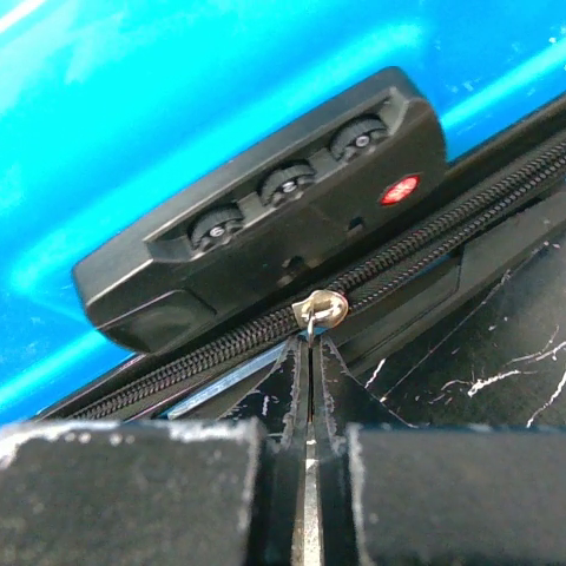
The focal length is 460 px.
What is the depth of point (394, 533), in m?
0.032
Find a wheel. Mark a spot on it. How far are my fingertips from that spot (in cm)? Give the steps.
Where the fingertips would meet: at (312, 348), depth ≈ 14.9 cm
Wheel: at (362, 135), depth ≈ 10.3 cm
Ahead = object depth − fingertip depth = 10.3 − 14.9 = -4.6 cm
Right of the fingertips ≈ 1.2 cm
Down from the fingertips ≈ -5.4 cm
Distance = √(ahead² + right² + down²) = √((-4.6)² + 1.2² + (-5.4)²) = 7.2 cm
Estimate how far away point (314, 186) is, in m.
0.107
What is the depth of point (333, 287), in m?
0.142
